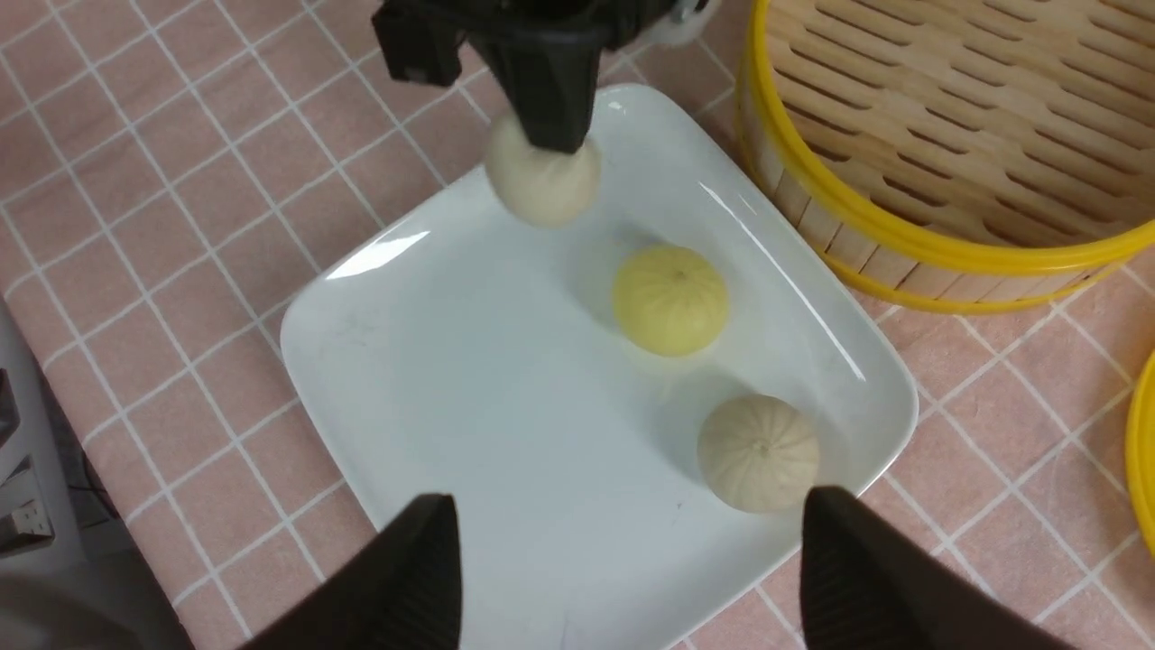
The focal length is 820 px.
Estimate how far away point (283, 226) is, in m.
0.452
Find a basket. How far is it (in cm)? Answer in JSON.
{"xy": [948, 116], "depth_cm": 41.2}
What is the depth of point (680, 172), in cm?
43.8
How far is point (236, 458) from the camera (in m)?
0.414
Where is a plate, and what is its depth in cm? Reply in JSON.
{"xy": [483, 395], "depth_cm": 41.1}
